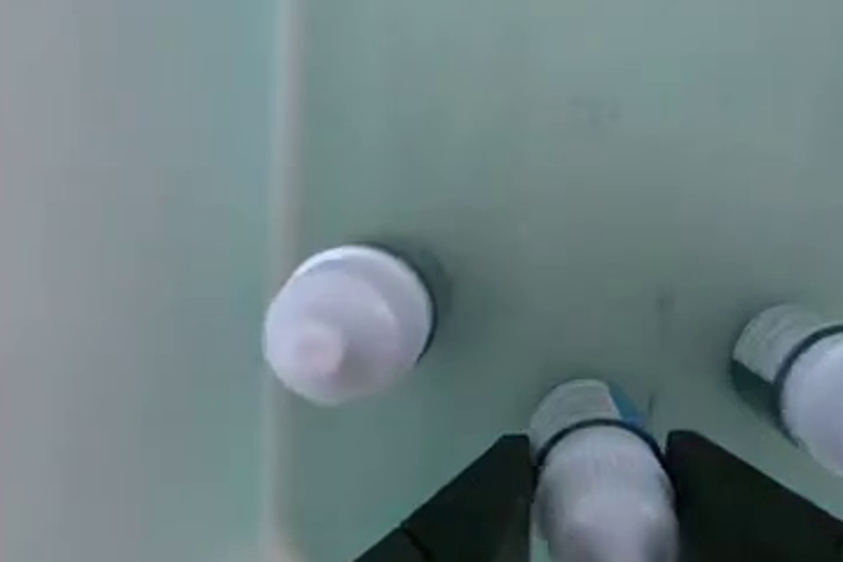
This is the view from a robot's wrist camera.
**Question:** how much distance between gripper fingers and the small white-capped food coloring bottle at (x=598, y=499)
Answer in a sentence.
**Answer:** The distance separating the small white-capped food coloring bottle at (x=598, y=499) from the fingertips is 2.9 cm.

